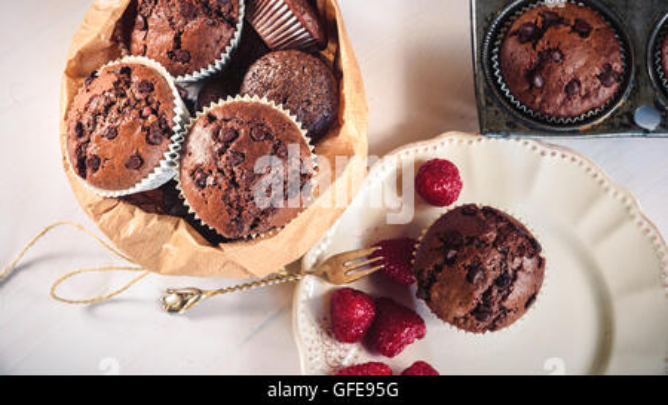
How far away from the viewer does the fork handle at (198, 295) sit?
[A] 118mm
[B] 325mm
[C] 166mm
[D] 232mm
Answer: B
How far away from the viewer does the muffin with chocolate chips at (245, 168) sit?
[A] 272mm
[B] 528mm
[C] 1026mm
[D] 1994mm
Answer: A
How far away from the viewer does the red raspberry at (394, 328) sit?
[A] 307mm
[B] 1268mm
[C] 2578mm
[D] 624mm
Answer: A
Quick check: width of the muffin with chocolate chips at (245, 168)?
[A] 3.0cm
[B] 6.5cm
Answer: B
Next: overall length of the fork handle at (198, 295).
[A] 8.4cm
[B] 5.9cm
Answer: A
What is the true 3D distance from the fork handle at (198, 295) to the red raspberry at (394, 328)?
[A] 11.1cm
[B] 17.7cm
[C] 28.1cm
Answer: A
